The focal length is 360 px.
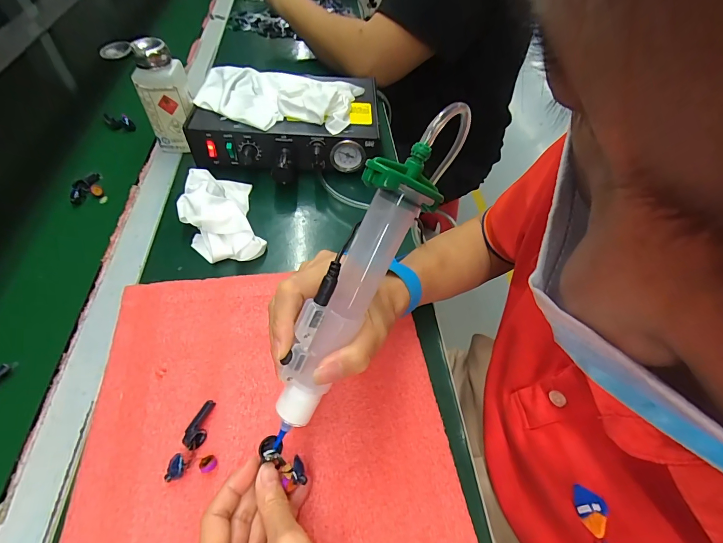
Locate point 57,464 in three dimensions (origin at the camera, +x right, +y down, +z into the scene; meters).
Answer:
(-0.221, 0.141, 0.264)

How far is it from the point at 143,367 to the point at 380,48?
20.94 inches

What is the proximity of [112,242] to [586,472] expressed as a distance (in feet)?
1.53

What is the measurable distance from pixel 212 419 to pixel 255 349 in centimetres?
6.4

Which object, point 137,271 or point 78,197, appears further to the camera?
point 78,197

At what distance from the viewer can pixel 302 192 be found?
0.48m

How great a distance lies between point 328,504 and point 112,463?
156 millimetres

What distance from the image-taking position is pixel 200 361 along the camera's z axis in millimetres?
310

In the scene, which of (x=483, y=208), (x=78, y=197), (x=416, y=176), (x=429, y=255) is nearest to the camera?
(x=416, y=176)

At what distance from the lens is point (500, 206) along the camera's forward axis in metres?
0.35

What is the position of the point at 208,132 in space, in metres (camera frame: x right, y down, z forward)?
(-0.180, -0.164, 0.428)

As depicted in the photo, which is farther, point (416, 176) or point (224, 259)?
point (224, 259)

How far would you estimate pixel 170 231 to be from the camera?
0.40 metres

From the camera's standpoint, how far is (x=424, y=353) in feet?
1.10

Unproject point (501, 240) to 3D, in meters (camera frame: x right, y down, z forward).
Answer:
(0.135, -0.030, 0.351)

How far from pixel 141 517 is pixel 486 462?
0.29m

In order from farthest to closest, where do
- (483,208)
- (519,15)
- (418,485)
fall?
(483,208) > (519,15) > (418,485)

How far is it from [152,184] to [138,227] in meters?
0.07

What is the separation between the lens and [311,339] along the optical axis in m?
0.21

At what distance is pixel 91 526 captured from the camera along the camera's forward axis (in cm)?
23.5

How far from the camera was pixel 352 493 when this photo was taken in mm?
259

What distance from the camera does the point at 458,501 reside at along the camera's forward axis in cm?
26.0

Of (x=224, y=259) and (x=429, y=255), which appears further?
(x=224, y=259)
